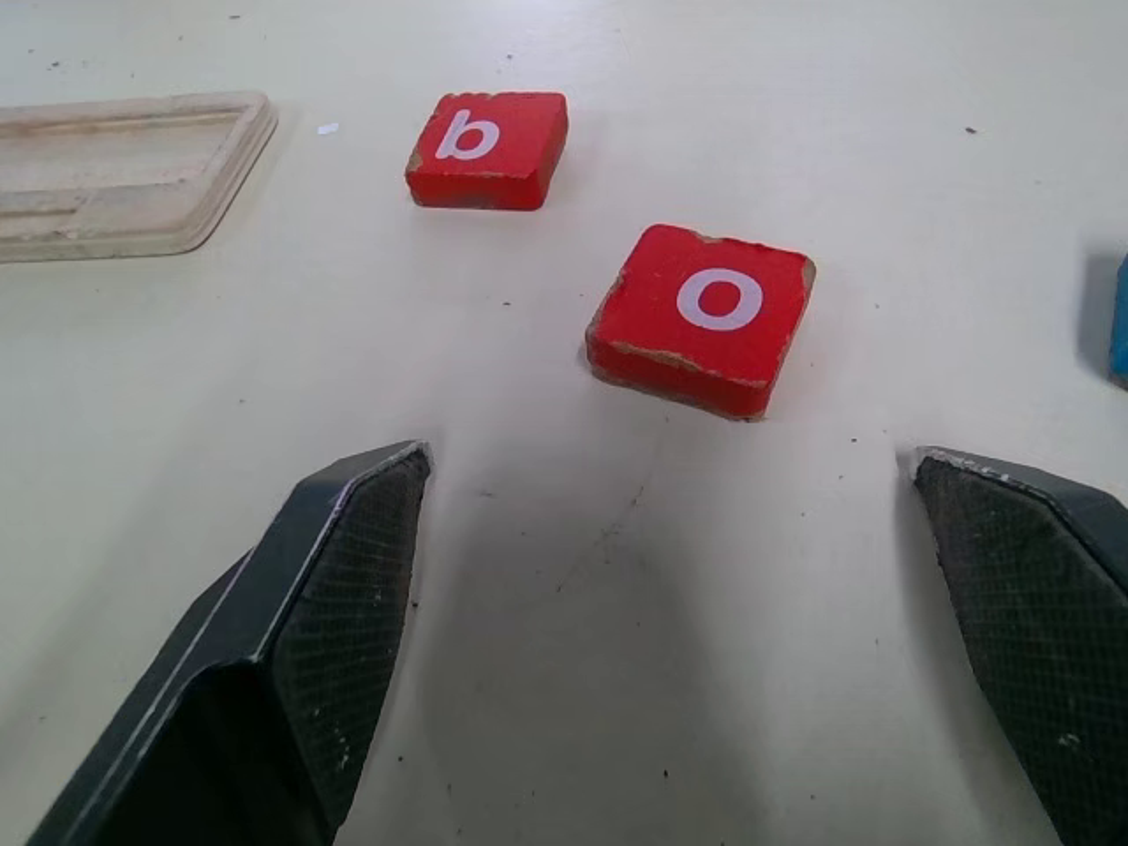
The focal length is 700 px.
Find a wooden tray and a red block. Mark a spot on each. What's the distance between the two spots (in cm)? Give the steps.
Wooden tray: at (127, 177), depth ≈ 17.1 cm
Red block: at (695, 325), depth ≈ 11.0 cm
Offset across the image ≈ 13.6 cm
Depth offset = 17.1 - 11.0 = 6.1 cm
Distance = √(offset across the image² + depth offset²) = √(13.6² + 6.1²) = 14.9 cm
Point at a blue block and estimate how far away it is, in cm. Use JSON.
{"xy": [1118, 356], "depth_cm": 10.9}
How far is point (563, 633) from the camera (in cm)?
9.7
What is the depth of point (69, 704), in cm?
9.7
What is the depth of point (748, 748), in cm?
8.6
